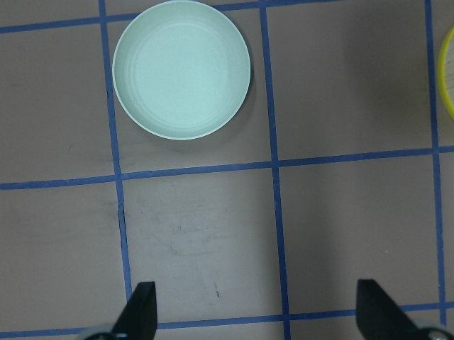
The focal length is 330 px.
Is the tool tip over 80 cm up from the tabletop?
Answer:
No
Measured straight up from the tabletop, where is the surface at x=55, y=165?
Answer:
0.0 cm
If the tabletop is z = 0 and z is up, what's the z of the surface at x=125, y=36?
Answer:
2.6 cm
